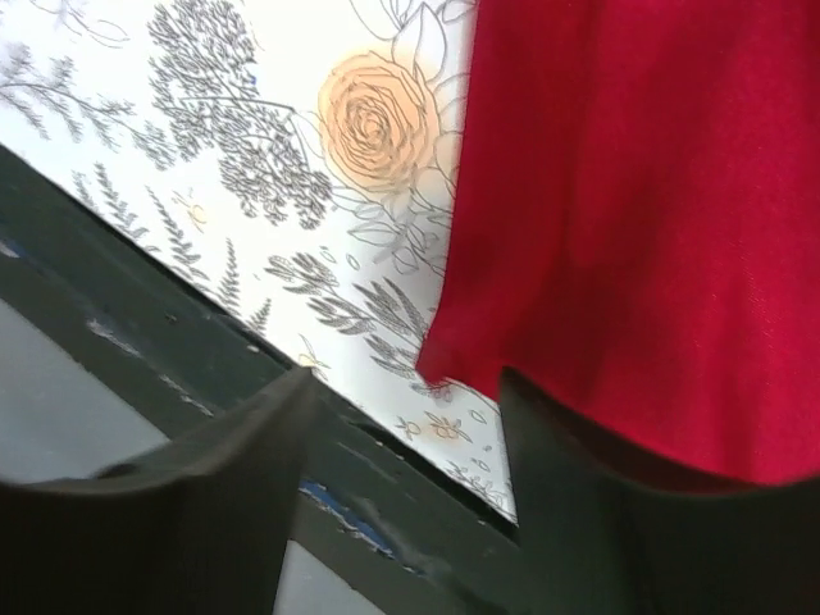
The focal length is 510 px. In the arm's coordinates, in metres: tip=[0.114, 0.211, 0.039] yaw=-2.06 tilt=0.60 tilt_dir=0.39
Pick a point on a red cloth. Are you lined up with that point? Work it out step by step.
Red cloth: pixel (633, 263)
Where the gripper would land if it went straight down: (439, 340)
Gap right in the picture ≈ 0.054 m
Gap up in the picture ≈ 0.038 m
Picture right, in the arm's axes = (cos(yaw), sin(yaw)) = (cos(-2.06), sin(-2.06)) = (-0.470, -0.883)
Picture up, in the arm's axes = (-sin(yaw), cos(yaw)) = (0.883, -0.470)
Move = gap right · picture right + gap up · picture up = 0.054 · (-0.470, -0.883) + 0.038 · (0.883, -0.470) = (0.008, -0.066) m
Target = tip + move = (0.114, 0.211) + (0.008, -0.066) = (0.122, 0.145) m
Length of the move = √(0.008² + (-0.066)²) = 0.066 m
Lined up (within 0.02 m)? 0.066 ≥ 0.02, so no
